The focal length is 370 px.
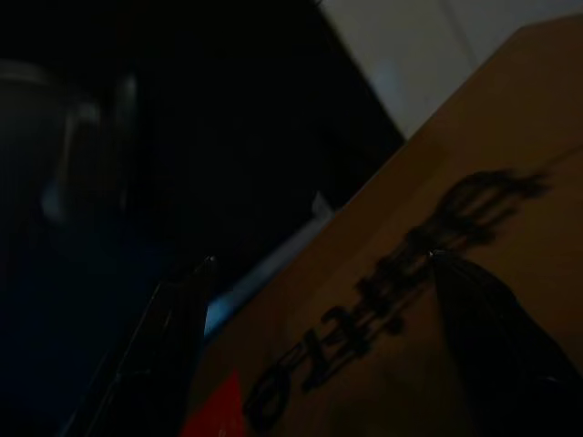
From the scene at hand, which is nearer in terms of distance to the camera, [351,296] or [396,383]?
[396,383]

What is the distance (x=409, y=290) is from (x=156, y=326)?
91 millimetres

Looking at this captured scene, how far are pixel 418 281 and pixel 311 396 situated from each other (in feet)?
0.185

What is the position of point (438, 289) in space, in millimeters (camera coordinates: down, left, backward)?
(22, -42, -104)

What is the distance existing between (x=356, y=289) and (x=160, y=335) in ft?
0.313

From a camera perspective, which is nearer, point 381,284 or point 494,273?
point 494,273

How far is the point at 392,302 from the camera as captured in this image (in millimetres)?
135

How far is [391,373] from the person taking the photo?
0.374 feet

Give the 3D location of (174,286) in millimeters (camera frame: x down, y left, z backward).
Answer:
(17, 27, -86)

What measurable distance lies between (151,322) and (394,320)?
85mm

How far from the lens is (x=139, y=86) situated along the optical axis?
1.756 ft

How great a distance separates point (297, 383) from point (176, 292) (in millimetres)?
78

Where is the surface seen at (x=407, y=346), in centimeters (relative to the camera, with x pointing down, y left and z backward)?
(4.3, -3.7, -11.7)

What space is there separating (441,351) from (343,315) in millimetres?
47

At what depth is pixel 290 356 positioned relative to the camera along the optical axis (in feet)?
0.498

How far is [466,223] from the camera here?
0.432ft

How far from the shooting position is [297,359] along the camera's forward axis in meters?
0.148

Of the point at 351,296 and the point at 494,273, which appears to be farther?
the point at 351,296

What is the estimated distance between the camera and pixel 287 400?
5.35 inches

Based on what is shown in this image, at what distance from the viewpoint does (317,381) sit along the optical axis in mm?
134

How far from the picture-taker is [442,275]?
4.01 inches
